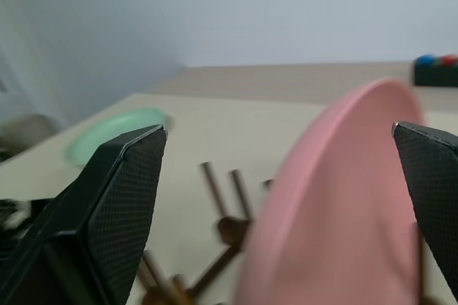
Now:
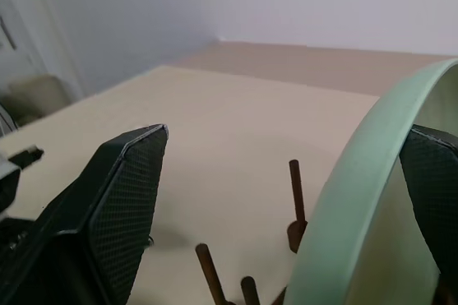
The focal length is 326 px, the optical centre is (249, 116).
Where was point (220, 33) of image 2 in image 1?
[189, 60]
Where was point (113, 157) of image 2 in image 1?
on the gripper
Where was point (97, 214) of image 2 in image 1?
on the gripper
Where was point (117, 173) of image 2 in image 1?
on the gripper
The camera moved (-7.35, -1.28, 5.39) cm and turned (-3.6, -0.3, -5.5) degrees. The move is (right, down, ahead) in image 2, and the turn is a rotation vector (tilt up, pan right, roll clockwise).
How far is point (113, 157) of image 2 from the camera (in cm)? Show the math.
Match in image 1: it moves with the camera, so can't triangulate
Estimated depth: about 7.0 cm
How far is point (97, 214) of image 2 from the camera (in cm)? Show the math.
Match in image 1: it moves with the camera, so can't triangulate
Estimated depth: about 5.9 cm
